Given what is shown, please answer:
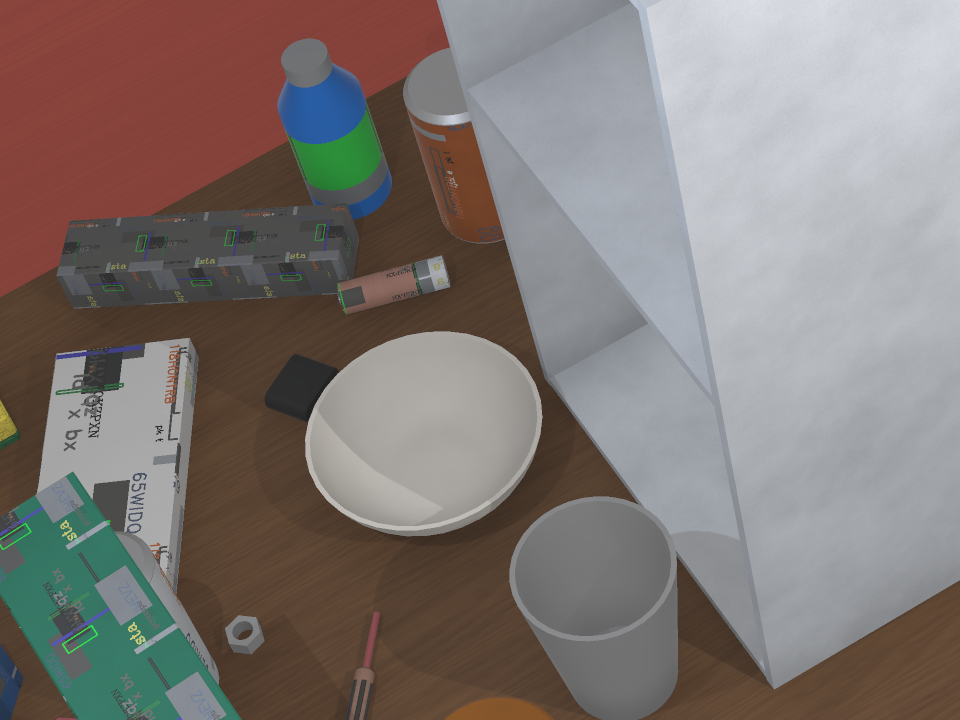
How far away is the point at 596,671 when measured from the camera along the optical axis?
3.999 feet

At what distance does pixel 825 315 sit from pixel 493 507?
1.105 feet

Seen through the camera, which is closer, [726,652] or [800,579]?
[800,579]

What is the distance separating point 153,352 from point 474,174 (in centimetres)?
23.4

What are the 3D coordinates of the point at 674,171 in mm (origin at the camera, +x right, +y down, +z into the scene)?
(79, -76, 940)

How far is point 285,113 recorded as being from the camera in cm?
148.0

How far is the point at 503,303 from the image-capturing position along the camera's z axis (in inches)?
58.05

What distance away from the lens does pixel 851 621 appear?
4.148ft

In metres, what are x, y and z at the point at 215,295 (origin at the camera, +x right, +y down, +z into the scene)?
(-0.173, -0.042, 1.516)

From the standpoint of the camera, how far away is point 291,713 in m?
1.32

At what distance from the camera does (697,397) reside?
139.2cm

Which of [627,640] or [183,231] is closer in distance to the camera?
[627,640]

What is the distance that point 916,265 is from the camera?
1064 millimetres

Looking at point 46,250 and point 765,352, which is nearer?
point 765,352

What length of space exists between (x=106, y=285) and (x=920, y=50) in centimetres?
70.6

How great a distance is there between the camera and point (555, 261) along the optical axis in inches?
53.15

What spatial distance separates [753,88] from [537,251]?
421 millimetres
